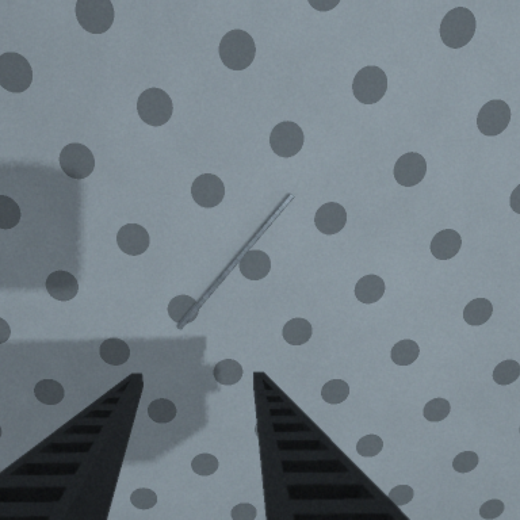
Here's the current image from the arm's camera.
**Question:** In the wrist cam view, is the driver bit up or down from where the gripper points, and by how much?
Options: down 2.6 centimetres | up 2.6 centimetres
**Answer:** up 2.6 centimetres

**Question:** Along the direction of approach, how far does the driver bit lie ahead of the tips?
Options: 2.2 centimetres | 19.7 centimetres | 9.6 centimetres | 4.6 centimetres
**Answer:** 4.6 centimetres

**Question:** hmm, the driver bit... left of my hand or right?
Options: right | left
**Answer:** right

**Question:** From the tips of the fingers, how far forward along the approach axis is the spot at pixel 424,461?
Options: 2.1 centimetres | 3.1 centimetres | 4.7 centimetres | 1.4 centimetres
**Answer:** 4.7 centimetres

**Question:** How far apart sideways are the gripper tips and the spot at pixel 424,461, and in what direction?
Options: right 11.5 centimetres | left 11.5 centimetres
**Answer:** right 11.5 centimetres

**Question:** For alignment with the spot at pixel 478,110, what lateral step should the arm take?
Options: right 11.3 centimetres | left 11.3 centimetres
**Answer:** right 11.3 centimetres

**Question:** How far should the end effector advance along its axis to be level with the spot at pixel 478,110?
Options: 2.9 centimetres | 10.8 centimetres | 5.6 centimetres
**Answer:** 5.6 centimetres

